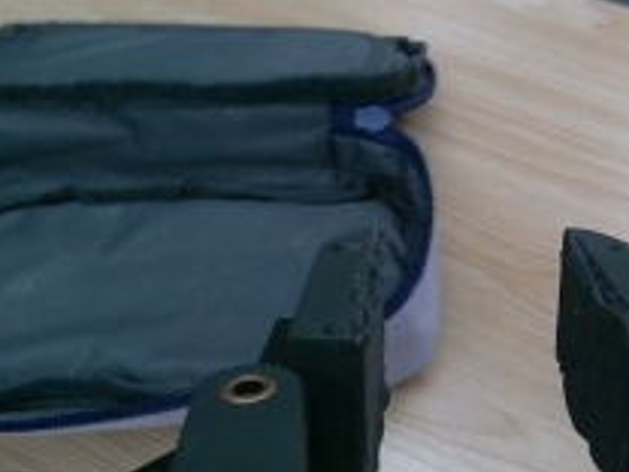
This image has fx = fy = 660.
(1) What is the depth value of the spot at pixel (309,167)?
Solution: About 0.267 meters.
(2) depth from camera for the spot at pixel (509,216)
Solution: About 0.256 meters.
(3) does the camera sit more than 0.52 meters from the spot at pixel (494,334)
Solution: No.
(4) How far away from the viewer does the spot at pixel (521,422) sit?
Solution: About 0.204 meters.
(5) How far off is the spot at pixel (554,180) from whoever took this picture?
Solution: About 0.264 meters.
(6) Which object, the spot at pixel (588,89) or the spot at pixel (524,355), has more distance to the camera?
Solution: The spot at pixel (588,89).
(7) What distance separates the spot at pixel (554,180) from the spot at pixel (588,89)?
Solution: About 0.063 meters.
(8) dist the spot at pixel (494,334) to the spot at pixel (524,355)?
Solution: About 0.013 meters.
